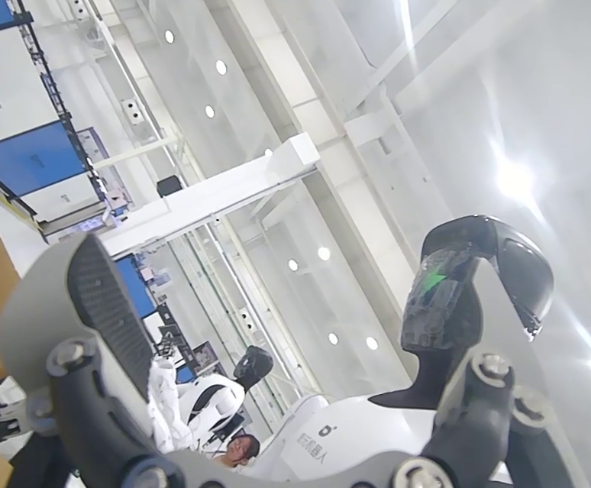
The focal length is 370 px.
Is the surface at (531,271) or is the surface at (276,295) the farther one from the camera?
The surface at (276,295)
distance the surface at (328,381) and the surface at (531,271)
7.32m
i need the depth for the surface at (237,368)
2.21m
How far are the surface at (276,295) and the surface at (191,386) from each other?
5.36m
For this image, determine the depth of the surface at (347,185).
5.69m
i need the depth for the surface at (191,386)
2.08m
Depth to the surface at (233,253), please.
7.52m
